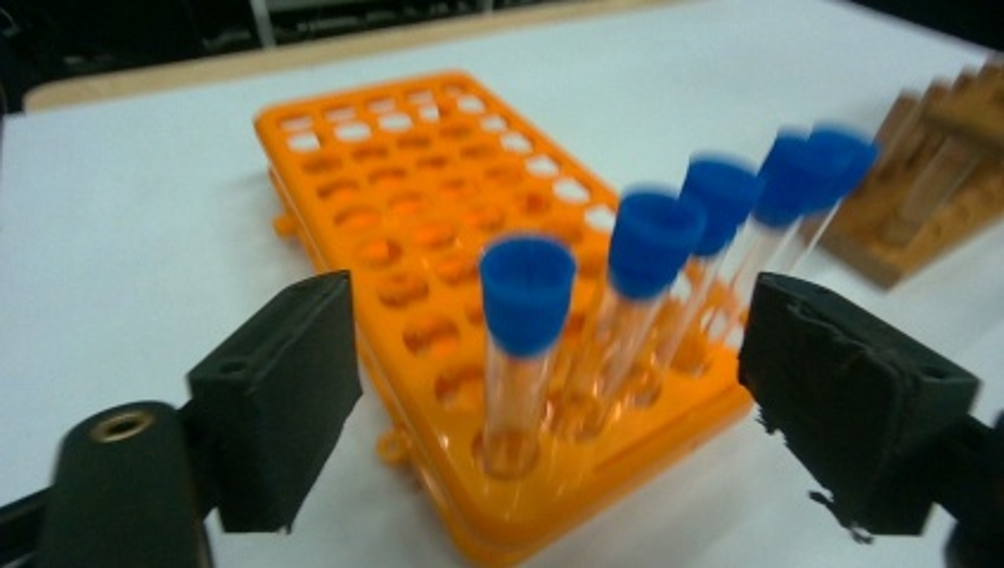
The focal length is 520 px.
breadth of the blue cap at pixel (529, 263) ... 1.4cm
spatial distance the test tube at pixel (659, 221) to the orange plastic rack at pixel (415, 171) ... 15.5cm
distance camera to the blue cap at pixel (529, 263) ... 8.8cm
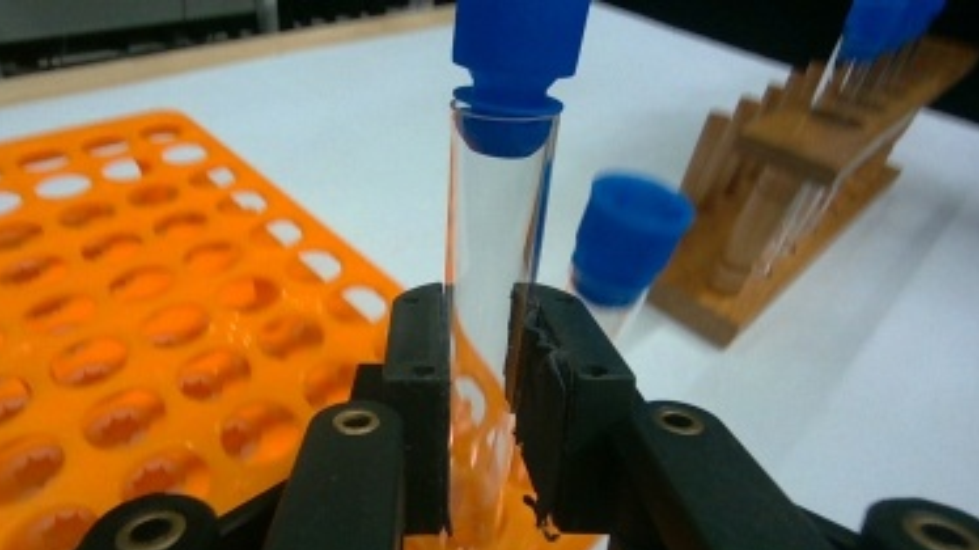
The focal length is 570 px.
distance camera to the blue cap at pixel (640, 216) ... 8.9cm
